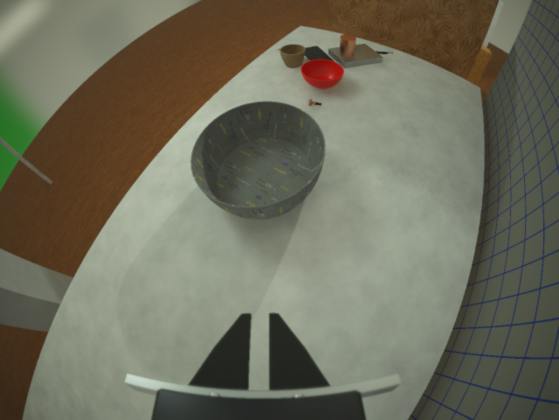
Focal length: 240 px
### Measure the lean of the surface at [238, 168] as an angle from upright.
~90 degrees

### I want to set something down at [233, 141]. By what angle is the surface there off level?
~69 degrees

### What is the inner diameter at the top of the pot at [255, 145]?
~24 cm

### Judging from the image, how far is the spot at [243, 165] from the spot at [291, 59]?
~39 cm

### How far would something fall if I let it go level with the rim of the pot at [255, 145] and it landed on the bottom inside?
~9 cm

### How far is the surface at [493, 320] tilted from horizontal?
~90 degrees

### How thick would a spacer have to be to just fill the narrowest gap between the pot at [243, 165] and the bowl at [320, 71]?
~17 cm

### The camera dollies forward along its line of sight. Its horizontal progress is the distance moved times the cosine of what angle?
~64 degrees

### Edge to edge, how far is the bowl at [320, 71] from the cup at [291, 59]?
~4 cm

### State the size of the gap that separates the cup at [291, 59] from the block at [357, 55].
~10 cm

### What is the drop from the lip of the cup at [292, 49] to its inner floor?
~6 cm

